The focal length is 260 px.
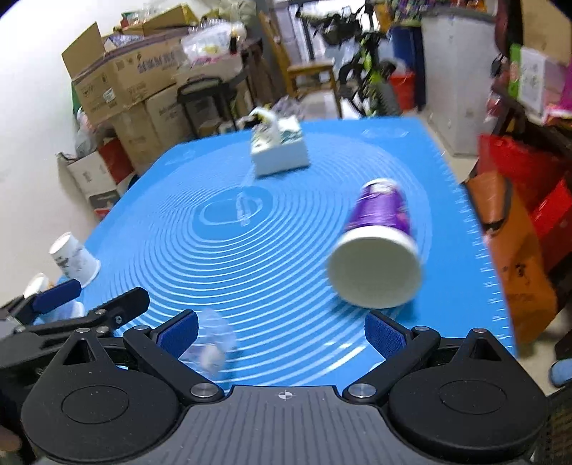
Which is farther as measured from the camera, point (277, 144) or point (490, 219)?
point (490, 219)

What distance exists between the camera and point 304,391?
2.25 inches

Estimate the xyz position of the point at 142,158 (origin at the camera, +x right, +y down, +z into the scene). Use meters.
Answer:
(-0.573, -0.377, 0.928)

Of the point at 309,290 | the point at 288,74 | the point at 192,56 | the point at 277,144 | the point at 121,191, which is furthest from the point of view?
the point at 288,74

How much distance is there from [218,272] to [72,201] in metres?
1.291

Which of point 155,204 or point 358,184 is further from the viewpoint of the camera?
point 155,204

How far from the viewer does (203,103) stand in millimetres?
1008

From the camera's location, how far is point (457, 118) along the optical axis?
3.333 feet

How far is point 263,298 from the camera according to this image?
0.267 m

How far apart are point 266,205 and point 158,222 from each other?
19.4cm

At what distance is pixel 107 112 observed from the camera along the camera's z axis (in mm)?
691

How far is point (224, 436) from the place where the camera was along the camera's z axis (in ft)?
0.138

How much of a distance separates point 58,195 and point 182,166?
96.9cm

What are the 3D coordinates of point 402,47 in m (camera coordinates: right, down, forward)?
(0.890, -1.548, 1.428)

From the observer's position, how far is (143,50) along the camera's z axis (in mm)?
638

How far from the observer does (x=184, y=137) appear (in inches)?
36.70

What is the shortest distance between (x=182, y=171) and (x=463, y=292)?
1.841ft

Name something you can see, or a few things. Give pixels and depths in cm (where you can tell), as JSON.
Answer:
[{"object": "blue mat", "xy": [286, 271], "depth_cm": 28.5}, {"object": "clear plastic cup", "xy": [209, 341]}]
